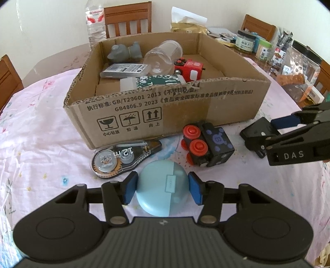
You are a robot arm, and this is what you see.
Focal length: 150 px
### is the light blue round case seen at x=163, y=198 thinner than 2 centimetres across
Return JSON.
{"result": false}

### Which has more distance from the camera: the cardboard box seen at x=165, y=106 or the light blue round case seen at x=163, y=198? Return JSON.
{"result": "cardboard box"}

